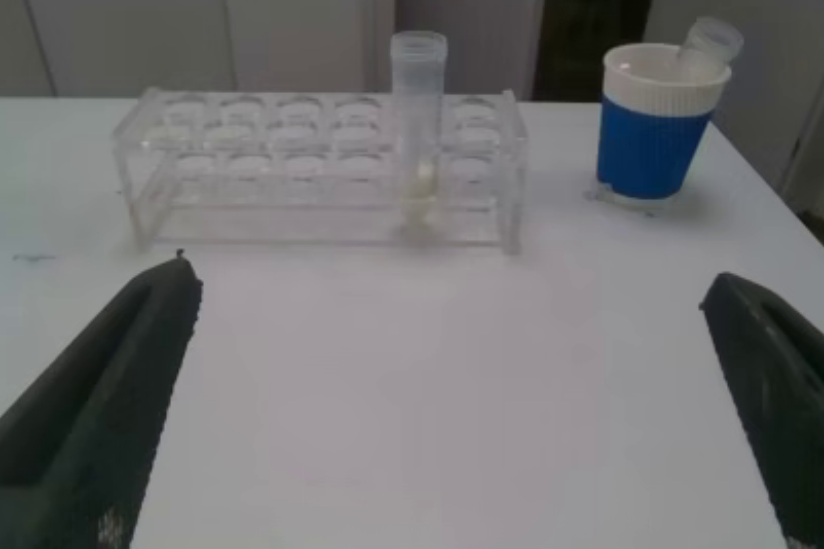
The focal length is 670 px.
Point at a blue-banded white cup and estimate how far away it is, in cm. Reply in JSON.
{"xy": [662, 91], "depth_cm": 40.0}
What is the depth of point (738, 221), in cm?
44.5
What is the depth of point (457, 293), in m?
0.380
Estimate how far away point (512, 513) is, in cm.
26.9
